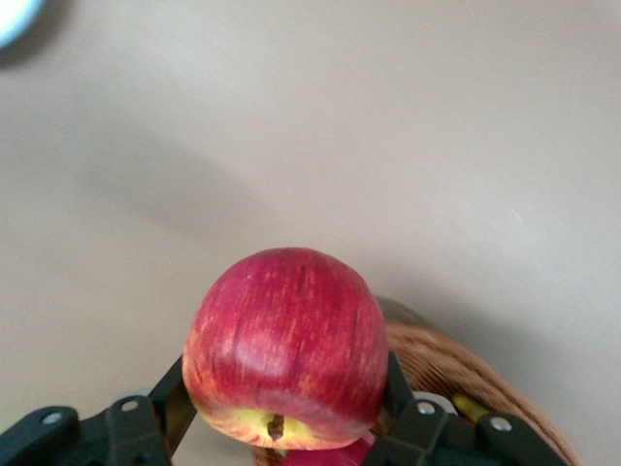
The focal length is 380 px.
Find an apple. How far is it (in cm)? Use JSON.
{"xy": [285, 351], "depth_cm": 10.7}
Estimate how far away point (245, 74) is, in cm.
34.2
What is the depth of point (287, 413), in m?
0.112
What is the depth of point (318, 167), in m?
0.354
